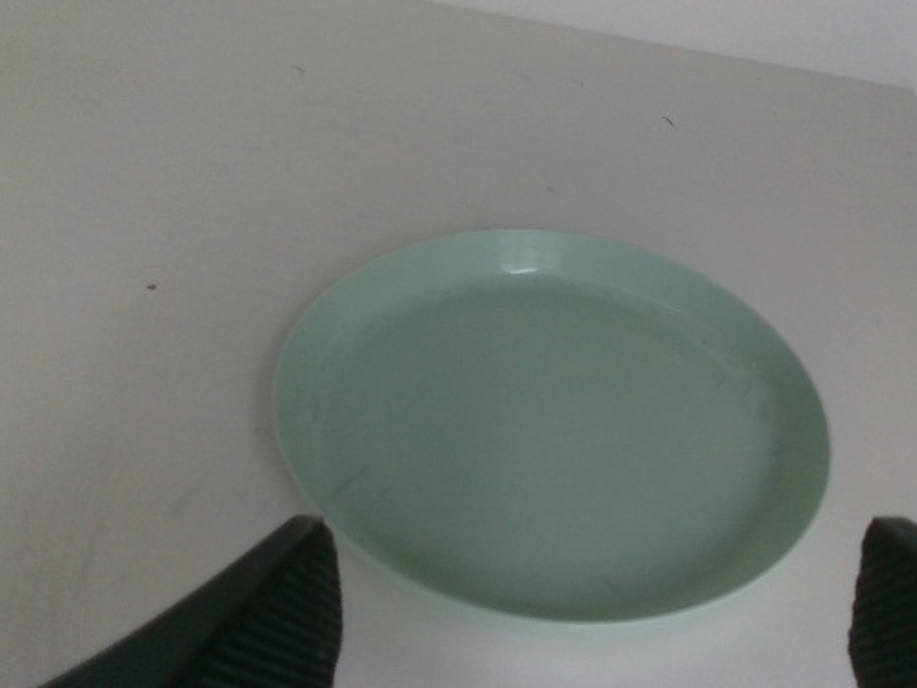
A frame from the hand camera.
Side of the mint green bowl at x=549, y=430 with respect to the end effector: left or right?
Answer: left
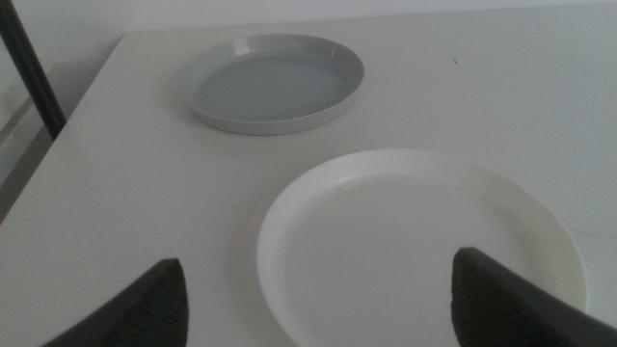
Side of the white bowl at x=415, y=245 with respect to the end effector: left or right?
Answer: right
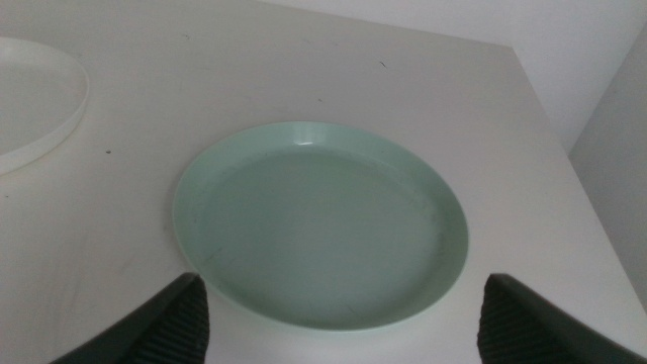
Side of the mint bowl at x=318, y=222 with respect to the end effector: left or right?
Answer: left
